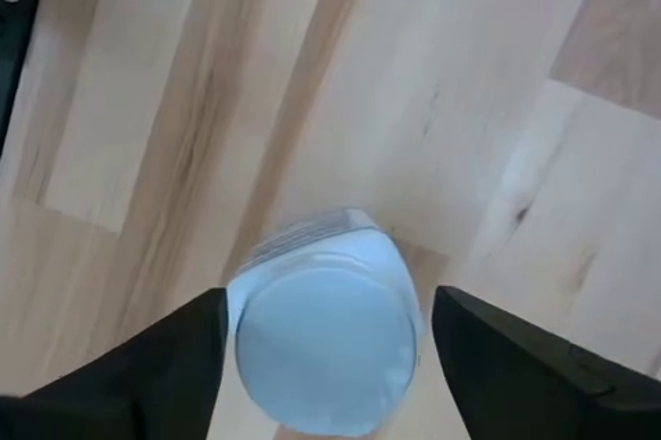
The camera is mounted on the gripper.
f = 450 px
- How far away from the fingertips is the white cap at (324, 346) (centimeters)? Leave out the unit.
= 1.8
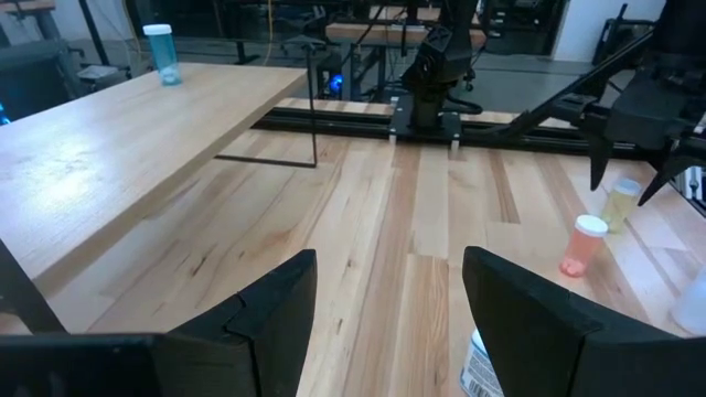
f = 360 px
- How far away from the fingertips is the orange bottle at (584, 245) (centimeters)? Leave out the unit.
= 31.2
